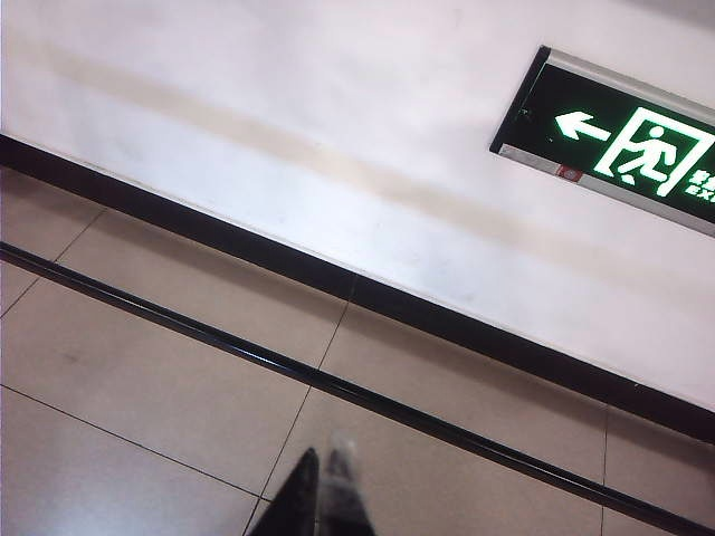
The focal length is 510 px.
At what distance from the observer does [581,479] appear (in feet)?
2.243

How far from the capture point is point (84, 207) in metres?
0.789

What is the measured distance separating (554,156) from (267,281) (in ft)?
1.460

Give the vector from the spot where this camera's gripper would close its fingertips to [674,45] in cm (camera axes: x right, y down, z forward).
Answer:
(25.6, -21.4, 30.9)

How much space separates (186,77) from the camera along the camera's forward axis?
1.846 feet

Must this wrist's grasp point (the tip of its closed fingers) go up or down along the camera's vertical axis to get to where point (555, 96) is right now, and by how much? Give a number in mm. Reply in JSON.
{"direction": "up", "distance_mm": 191}

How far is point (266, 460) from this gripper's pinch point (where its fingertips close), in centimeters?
55.2

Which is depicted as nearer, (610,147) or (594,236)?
(610,147)

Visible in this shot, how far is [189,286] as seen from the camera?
2.418ft

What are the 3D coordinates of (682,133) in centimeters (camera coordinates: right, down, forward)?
(28.3, -11.8, 45.3)

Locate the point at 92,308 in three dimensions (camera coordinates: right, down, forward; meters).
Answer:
(-0.358, 0.056, 0.674)

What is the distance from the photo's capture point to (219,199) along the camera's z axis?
2.312ft

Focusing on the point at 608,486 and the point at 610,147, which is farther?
the point at 608,486

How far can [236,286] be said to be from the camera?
75.2 centimetres

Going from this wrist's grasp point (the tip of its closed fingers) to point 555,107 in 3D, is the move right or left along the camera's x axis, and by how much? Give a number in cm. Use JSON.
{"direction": "right", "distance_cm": 18.5}

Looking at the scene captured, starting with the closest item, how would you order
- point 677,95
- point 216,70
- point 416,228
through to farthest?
point 677,95 → point 216,70 → point 416,228

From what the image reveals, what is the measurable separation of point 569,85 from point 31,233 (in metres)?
0.733

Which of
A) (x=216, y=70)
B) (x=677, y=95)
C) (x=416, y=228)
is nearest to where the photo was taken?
(x=677, y=95)

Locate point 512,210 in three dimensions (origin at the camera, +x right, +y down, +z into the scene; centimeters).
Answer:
(16.5, -6.2, 56.6)

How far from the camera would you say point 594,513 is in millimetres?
658

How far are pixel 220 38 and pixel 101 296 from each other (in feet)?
1.255

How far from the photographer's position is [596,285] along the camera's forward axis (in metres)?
0.612

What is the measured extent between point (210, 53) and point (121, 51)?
115 millimetres

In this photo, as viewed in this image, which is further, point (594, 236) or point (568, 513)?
point (568, 513)

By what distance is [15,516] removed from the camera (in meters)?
0.513

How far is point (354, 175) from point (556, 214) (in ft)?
0.757

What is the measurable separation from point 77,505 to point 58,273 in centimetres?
31.0
